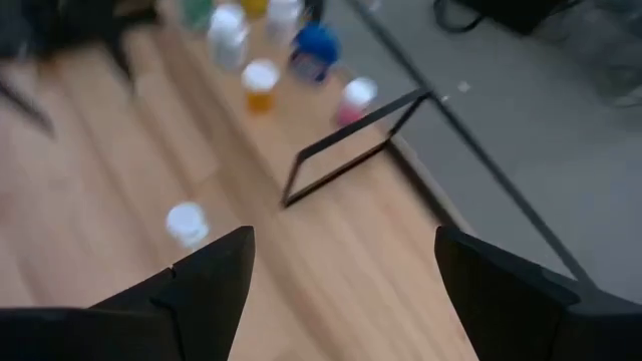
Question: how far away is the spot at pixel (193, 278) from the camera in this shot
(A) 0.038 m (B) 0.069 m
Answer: B

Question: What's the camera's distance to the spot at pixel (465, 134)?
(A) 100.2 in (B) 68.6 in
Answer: B

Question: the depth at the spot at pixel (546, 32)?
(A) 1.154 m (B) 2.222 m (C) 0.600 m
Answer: B

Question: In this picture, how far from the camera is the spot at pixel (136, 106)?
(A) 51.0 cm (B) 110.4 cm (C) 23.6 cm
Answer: A

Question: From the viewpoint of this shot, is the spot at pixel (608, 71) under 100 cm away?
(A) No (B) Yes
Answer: A

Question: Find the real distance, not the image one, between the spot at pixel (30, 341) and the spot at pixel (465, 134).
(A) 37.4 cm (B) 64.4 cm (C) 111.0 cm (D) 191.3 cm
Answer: D

